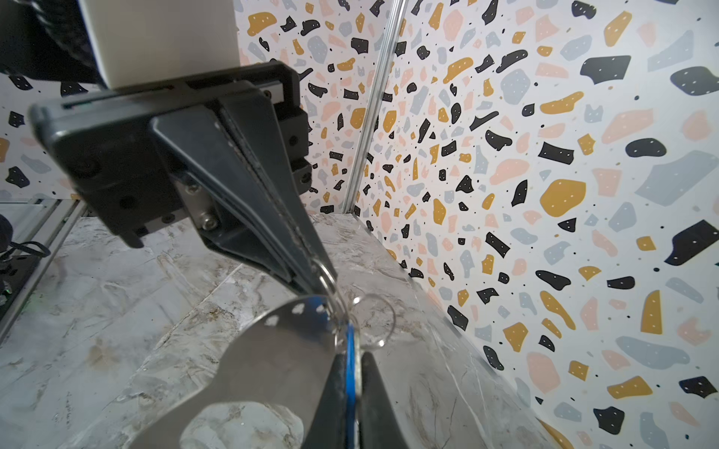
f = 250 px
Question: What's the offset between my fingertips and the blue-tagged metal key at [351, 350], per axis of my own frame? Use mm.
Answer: 0 millimetres to the right; 11 millimetres up; 3 millimetres back

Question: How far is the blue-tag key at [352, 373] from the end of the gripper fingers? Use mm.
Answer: 16 millimetres

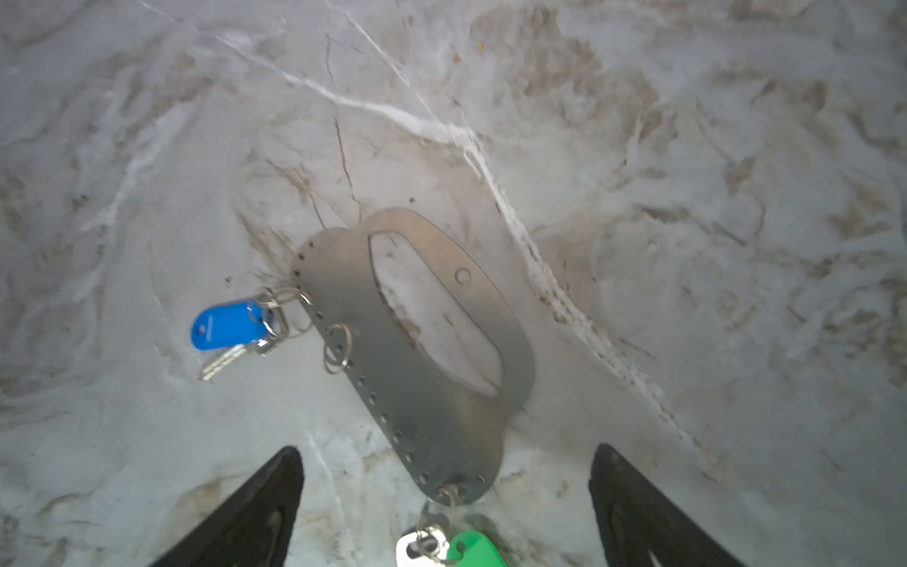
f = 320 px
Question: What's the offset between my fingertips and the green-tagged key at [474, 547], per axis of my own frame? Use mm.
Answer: 13 millimetres to the right; 63 millimetres down; 9 millimetres forward

